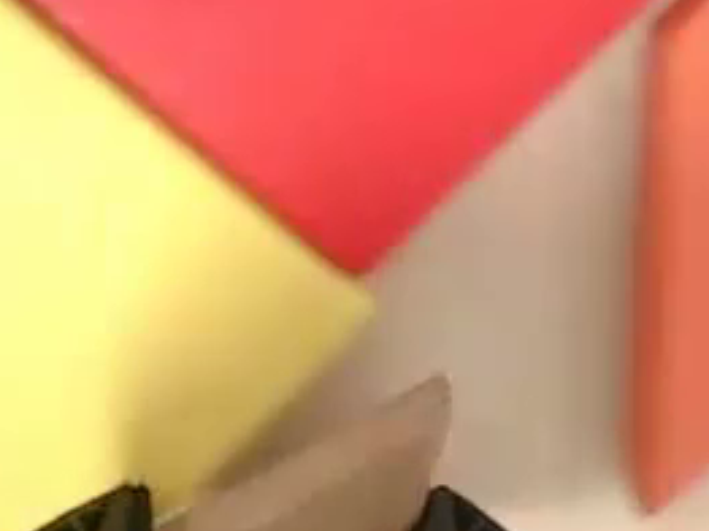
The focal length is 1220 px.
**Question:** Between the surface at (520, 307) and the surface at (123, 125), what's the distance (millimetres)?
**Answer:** 44 mm

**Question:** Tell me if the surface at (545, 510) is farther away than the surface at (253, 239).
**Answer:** yes

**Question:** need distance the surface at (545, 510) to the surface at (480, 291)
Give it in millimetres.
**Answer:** 29 mm

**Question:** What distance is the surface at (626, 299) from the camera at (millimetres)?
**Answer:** 125 mm

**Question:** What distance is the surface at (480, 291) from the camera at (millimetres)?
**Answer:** 124 mm

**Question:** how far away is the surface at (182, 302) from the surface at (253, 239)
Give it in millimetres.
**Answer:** 10 mm

